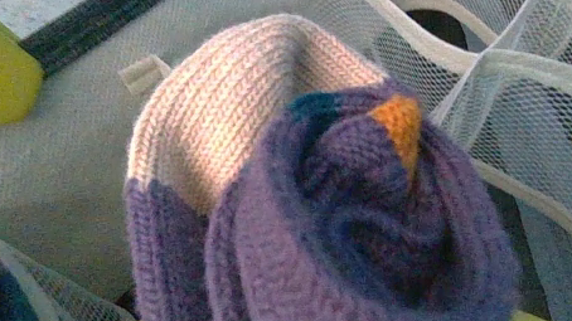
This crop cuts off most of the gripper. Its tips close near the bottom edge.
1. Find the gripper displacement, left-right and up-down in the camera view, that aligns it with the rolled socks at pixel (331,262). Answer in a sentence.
In the wrist camera view, aligning the jaws with the rolled socks at pixel (331,262) takes a move of 1 mm left and 34 mm up.
